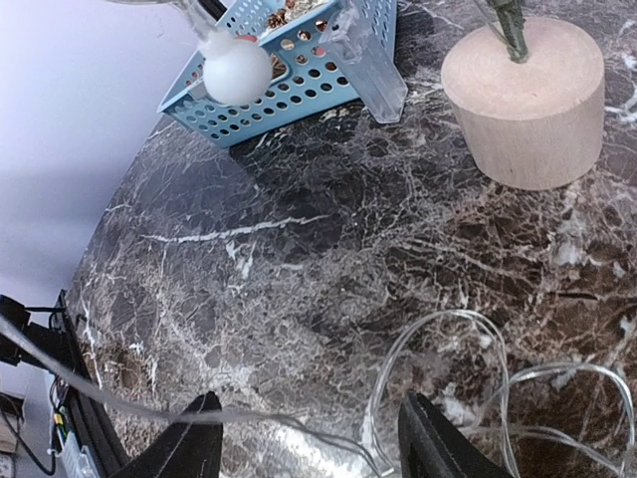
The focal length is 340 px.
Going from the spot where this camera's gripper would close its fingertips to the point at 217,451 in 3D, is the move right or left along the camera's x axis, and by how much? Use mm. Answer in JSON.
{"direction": "left", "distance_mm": 22}

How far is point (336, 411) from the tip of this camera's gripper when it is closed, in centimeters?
6.3

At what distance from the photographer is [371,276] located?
0.564ft

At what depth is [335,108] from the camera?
25.9 centimetres

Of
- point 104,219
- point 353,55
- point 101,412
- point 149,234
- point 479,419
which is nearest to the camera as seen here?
point 479,419

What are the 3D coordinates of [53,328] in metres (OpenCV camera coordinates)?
(-0.455, 0.157, 0.474)

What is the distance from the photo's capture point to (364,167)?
0.690 feet

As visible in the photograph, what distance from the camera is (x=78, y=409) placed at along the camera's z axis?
31.0cm

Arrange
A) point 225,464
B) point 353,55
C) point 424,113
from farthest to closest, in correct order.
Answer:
point 424,113 → point 353,55 → point 225,464

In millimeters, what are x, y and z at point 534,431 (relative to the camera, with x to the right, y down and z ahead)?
(84, 72, 94)

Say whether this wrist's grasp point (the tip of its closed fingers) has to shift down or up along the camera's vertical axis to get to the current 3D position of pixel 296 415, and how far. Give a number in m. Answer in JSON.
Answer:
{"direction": "down", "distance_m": 0.038}

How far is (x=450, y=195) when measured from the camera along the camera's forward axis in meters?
0.17

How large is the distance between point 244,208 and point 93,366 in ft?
0.90

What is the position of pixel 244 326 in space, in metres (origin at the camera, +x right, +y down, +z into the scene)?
(-0.041, 0.055, 0.210)

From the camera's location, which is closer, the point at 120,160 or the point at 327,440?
the point at 327,440

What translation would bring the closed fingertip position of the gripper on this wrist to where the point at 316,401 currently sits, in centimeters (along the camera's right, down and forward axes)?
(0.3, 2.9, 6.3)

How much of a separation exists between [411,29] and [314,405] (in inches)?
11.77

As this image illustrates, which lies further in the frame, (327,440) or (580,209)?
(327,440)

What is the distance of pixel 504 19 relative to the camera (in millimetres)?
98

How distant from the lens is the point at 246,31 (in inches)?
15.07

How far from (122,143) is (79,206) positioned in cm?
15.7

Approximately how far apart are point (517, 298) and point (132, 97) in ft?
2.44

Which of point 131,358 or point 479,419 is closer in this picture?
point 479,419

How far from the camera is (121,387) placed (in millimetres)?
268

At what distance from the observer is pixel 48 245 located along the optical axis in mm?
532
